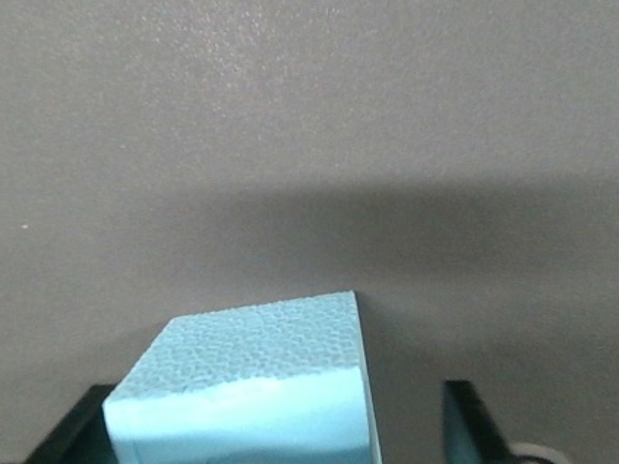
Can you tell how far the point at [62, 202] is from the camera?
Around 0.170 m

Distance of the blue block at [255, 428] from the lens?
Around 0.119 m

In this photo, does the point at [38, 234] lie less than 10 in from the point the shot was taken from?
Yes

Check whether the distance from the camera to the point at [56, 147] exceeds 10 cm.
Yes

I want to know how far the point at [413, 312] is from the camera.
Around 0.173 m

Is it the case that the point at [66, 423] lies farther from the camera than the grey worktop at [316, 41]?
No

